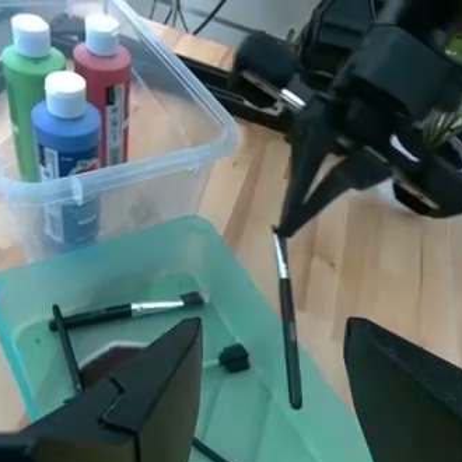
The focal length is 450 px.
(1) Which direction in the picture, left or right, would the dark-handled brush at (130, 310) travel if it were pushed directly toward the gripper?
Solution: Right.
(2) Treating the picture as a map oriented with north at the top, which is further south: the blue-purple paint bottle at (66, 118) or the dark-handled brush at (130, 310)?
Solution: The dark-handled brush.
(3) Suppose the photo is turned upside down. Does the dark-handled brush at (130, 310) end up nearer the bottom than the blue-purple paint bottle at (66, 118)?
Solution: No.
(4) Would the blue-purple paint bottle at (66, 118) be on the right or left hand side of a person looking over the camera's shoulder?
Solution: Left.
